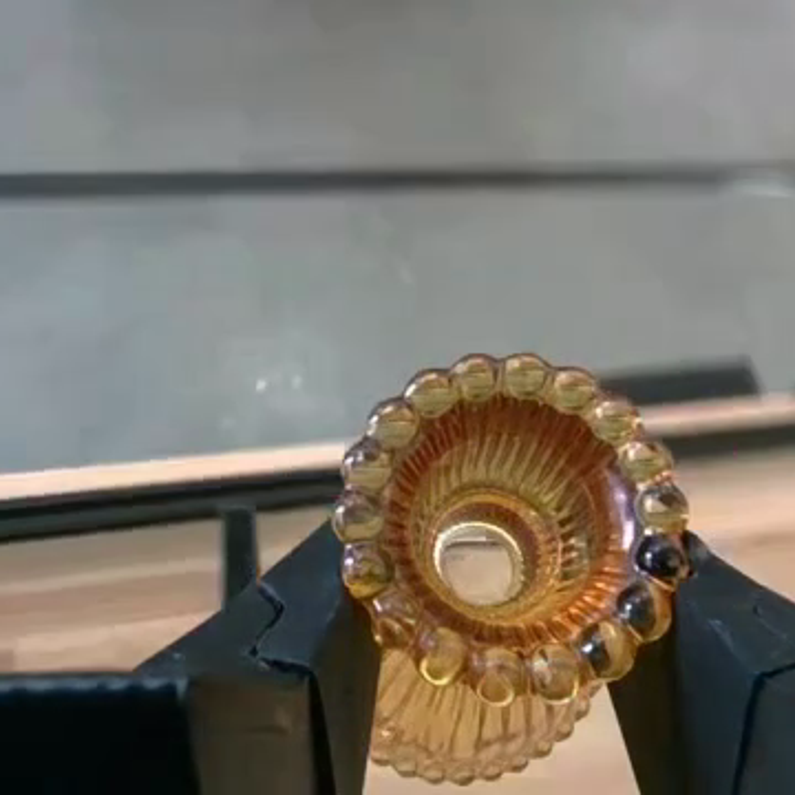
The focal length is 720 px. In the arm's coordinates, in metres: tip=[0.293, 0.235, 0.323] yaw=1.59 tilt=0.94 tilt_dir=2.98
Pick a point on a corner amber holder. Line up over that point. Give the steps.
Corner amber holder: pixel (511, 509)
Going straight down, the gripper lands at: (487, 529)
Offset right in the picture ~ -0.003 m
Offset up in the picture ~ -0.004 m
Picture right, in the arm's axes = (cos(yaw), sin(yaw)) = (cos(1.59), sin(1.59)) = (-0.019, 1.000)
Picture up, in the arm's axes = (-sin(yaw), cos(yaw)) = (-1.000, -0.019)
Move = offset right * picture right + offset up * picture up = -0.003 * (-0.019, 1.000) + (-0.004) * (-1.000, -0.019) = (0.004, -0.003) m
Goal = tip + move = (0.293, 0.235) + (0.004, -0.003) = (0.297, 0.232) m
Length of the move = sqrt(0.004**2 + (-0.003)**2) = 0.005 m
Lined up before the move (within 0.02 m)? 0.005 < 0.02, so yes
